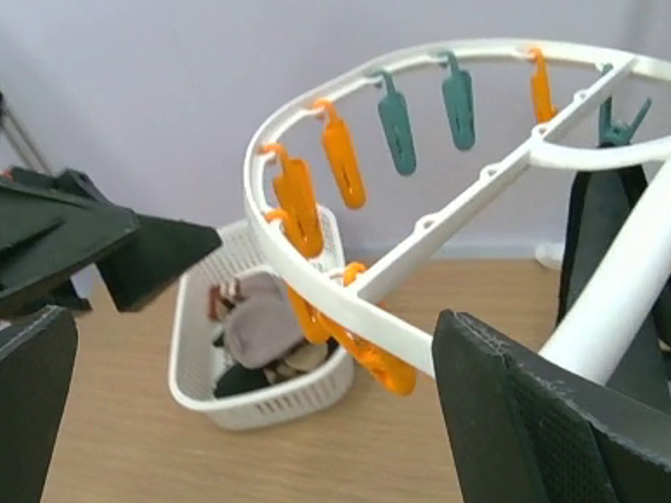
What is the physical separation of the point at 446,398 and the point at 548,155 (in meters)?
0.252

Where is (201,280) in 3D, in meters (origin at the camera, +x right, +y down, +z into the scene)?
(-0.203, 0.043, 1.017)

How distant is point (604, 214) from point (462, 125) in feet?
0.377

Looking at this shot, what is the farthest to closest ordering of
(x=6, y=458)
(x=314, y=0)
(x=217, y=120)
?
(x=217, y=120), (x=314, y=0), (x=6, y=458)

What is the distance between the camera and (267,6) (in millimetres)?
823

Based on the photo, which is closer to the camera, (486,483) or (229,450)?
(486,483)

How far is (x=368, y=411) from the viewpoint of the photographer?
2.674 ft

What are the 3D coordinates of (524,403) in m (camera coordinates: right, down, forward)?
(0.028, 0.023, 0.105)

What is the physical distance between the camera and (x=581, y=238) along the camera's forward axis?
0.459 metres

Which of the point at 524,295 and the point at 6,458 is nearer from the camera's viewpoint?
the point at 6,458

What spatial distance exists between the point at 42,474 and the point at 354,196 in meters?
0.333

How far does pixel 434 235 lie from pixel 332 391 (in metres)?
0.536

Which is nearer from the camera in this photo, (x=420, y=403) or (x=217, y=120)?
(x=420, y=403)

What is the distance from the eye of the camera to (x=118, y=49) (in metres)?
0.939

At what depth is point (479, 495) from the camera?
125 millimetres

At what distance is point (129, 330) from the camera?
3.524 feet

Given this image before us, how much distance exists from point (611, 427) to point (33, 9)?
1.036 m

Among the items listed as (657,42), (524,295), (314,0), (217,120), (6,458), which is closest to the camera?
(6,458)

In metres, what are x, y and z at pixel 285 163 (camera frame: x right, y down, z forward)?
(-0.028, -0.049, 0.377)

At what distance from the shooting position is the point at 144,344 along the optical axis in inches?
40.59

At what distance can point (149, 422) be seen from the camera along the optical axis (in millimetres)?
909

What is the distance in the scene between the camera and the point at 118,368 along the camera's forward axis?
1012 mm
